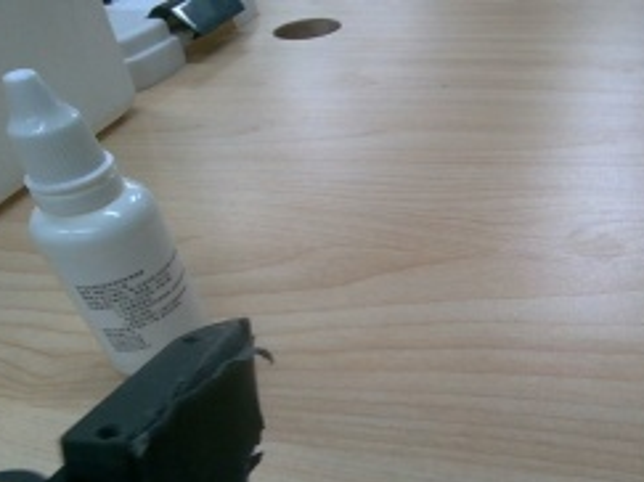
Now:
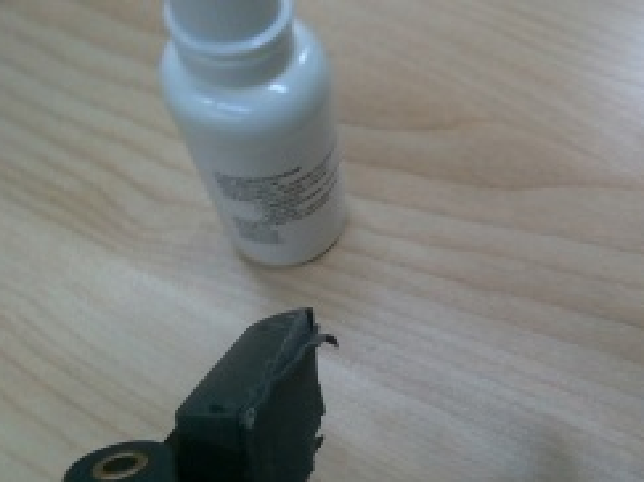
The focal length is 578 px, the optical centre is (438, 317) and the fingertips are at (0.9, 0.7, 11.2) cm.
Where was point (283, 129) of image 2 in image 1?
[120, 238]
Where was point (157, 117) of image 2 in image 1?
[59, 304]
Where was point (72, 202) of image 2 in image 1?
out of view
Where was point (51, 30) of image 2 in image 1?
out of view
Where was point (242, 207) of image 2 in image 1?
[106, 316]
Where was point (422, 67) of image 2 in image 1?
[269, 229]
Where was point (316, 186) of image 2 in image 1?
[164, 289]
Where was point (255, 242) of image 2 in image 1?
[128, 352]
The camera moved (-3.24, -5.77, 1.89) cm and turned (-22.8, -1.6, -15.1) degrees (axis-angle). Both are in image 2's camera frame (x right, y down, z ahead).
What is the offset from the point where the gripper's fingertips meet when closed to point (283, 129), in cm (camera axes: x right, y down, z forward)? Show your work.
Match in image 1: (120, 238)
Lens distortion: small
With the camera's turn undone = (120, 238) rotated by (22.8, 1.6, 15.1) degrees = (155, -118)
Shift in y = -118 − 129 = -247 px
Pixels from centre = -118 − 317 = -435 px
Depth = (focal length × move down − pixels from centre × move ahead) ÷ shift = (578 × (-5.77) − (-435) × 1.89) ÷ (-247) = (-3335.06 − (-822.15)) ÷ (-247) = -2512.91 ÷ (-247) = 10.2 cm
Right of the camera = (x − centre x) × depth ÷ focal length = (283 − 438) × 10.2 ÷ 578 = -2.7 cm
Down from the camera = (y − centre y) × depth ÷ focal length = (129 − 317) × 10.2 ÷ 578 = -3.3 cm
From the fingertips = (right, down, depth) − fingertips = (-2.7, -3.3, 10.2) − (0.9, 0.7, 11.2) = (-3.6, -4.0, -1.0) cm
Between the fingers? no
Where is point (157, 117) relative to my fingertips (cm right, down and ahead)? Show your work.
Match in image 1: (59, 304)
Lens distortion: small
With the camera's turn undone = (59, 304) rotated by (22.8, 1.6, 15.1) degrees = (84, -50)
Shift in y = -50 − 117 = -167 px
Pixels from centre = -50 − 317 = -367 px
Depth = (focal length × move down − pixels from centre × move ahead) ÷ shift = (578 × (-5.77) − (-367) × 1.89) ÷ (-167) = (-3335.06 − (-693.63)) ÷ (-167) = -2641.43 ÷ (-167) = 15.8 cm
Right of the camera = (x − centre x) × depth ÷ focal length = (157 − 438) × 15.8 ÷ 578 = -7.7 cm
Down from the camera = (y − centre y) × depth ÷ focal length = (117 − 317) × 15.8 ÷ 578 = -5.5 cm
From the fingertips = (right, down, depth) − fingertips = (-7.7, -5.5, 15.8) − (0.9, 0.7, 11.2) = (-8.6, -6.2, 4.6) cm
Between the fingers? no
